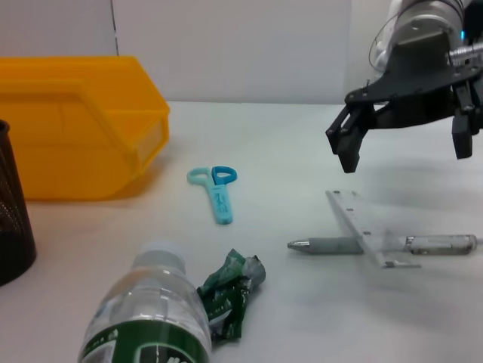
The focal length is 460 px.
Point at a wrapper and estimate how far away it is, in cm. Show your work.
Pixel: (230, 291)
Endpoints: (202, 285), (247, 303)
Span in the image = √((247 - 202)² + (303 - 285)²) = 48 px
Real span ≈ 2.9 cm
Depth = focal length × real span / span in the image = 460 × 2.9 / 48 = 27.8 cm
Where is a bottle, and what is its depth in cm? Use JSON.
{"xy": [151, 318], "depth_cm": 20.6}
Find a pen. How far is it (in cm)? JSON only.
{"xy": [336, 246], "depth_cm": 35.0}
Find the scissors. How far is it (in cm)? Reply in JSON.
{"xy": [216, 193], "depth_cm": 44.5}
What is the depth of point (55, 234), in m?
0.400
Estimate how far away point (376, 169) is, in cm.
50.8
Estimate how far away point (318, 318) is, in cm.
28.8
